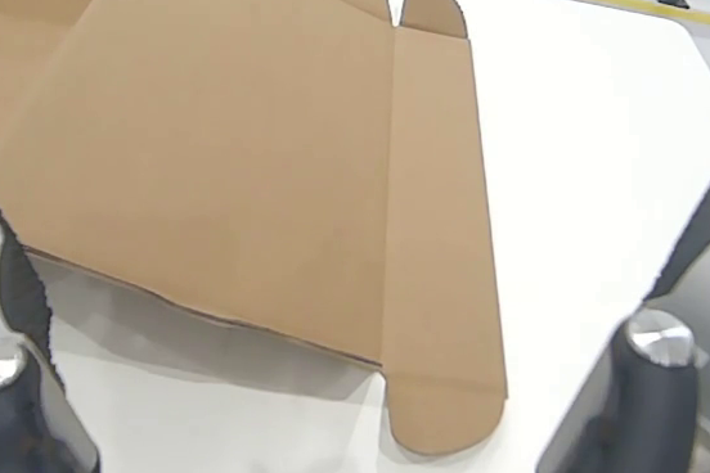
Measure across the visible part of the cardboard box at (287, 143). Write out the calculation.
Actual size ≈ 27.2 cm
Edge pixels: (73, 29), (492, 252)
Size in the image = √((492 − 73)² + (252 − 29)²) = 475 px
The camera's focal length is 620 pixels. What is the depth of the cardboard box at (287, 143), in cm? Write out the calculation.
Depth = focal length × actual size ÷ size in the image = 620 × 27.2 ÷ 475 = 35.5 cm
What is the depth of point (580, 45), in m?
0.544
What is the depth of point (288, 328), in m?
0.263
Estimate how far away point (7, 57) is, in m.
0.414
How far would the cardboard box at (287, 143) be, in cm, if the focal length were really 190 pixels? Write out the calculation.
Depth = focal length × actual size ÷ size in the image = 190 × 27.2 ÷ 475 = 10.9 cm
